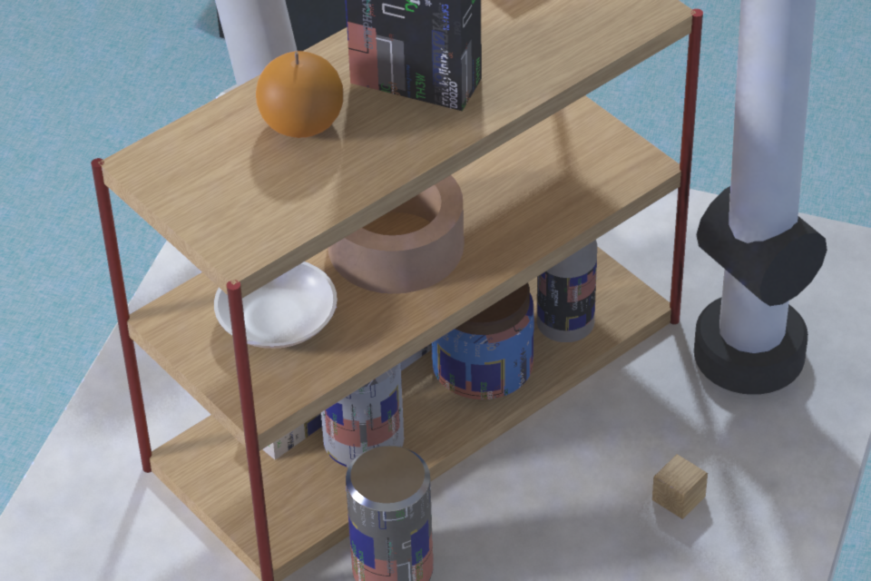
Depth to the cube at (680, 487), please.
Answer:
Approximately 1.95m
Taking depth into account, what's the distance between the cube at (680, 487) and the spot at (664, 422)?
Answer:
Approximately 0.10m
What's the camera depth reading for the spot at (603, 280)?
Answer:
Approximately 2.14m
